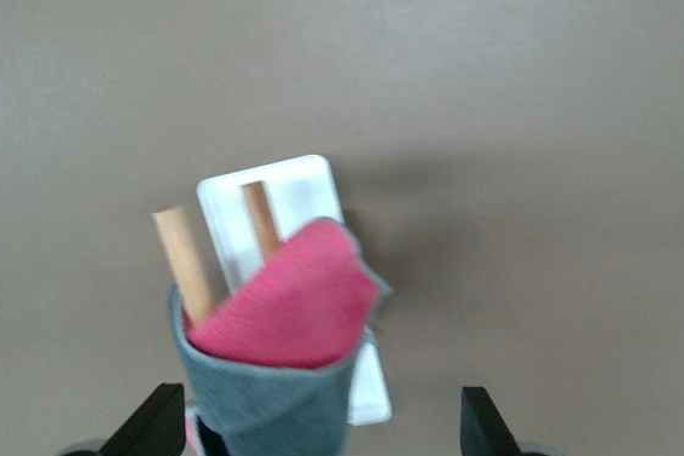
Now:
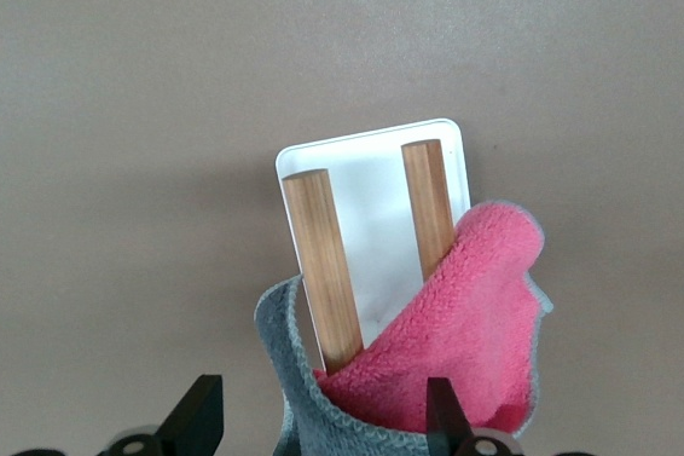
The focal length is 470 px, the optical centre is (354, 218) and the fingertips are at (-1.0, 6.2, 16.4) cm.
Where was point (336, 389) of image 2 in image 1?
[194, 339]
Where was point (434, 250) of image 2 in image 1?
[266, 252]
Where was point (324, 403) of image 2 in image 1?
[187, 347]
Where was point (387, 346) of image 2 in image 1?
[225, 312]
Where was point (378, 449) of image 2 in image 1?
[221, 374]
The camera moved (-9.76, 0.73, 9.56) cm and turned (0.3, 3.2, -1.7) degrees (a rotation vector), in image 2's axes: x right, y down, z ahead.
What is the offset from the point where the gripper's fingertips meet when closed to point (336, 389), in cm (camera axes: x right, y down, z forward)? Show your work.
Same point in image 1: (194, 339)
Lens distortion: small
Corrected for the turn = (194, 339) rotated by (-0.3, -3.2, 1.7) degrees = (160, 339)
Shift in x = 160 - 336 = -176 px
Pixels from centre = 160 - 354 = -194 px
Depth = (focal length * move right - pixels from centre * move ahead) / shift = (470 * (-9.76) - (-194) * 9.56) / (-176) = (-4587.2 - (-1854.64)) / (-176) = -2732.56 / (-176) = 15.5 cm
Right of the camera = (x - centre x) * depth / focal length = (336 - 354) * 15.5 / 470 = -0.6 cm
Down from the camera = (y - centre y) * depth / focal length = (389 - 218) * 15.5 / 470 = 5.6 cm
From the fingertips = (right, down, depth) - fingertips = (-0.6, 5.6, 15.5) - (-1.0, 6.2, 16.4) = (0.4, -0.6, -0.9) cm
Would the fingertips close on that exact spot? yes
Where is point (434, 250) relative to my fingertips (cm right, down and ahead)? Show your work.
Same point in image 1: (266, 252)
Lens distortion: small
Corrected for the turn = (266, 252) rotated by (-0.3, -3.2, 1.7) degrees = (237, 252)
Shift in x = 237 - 434 = -197 px
Pixels from centre = 237 - 354 = -117 px
Depth = (focal length * move right - pixels from centre * move ahead) / shift = (470 * (-9.76) - (-117) * 9.56) / (-197) = (-4587.2 - (-1118.52)) / (-197) = -3468.68 / (-197) = 17.6 cm
Right of the camera = (x - centre x) * depth / focal length = (434 - 354) * 17.6 / 470 = 3.0 cm
Down from the camera = (y - centre y) * depth / focal length = (250 - 218) * 17.6 / 470 = 1.2 cm
From the fingertips = (right, down, depth) - fingertips = (3.0, 1.2, 17.6) - (-1.0, 6.2, 16.4) = (4.0, -5.0, 1.2) cm
Would the fingertips close on that exact spot? no
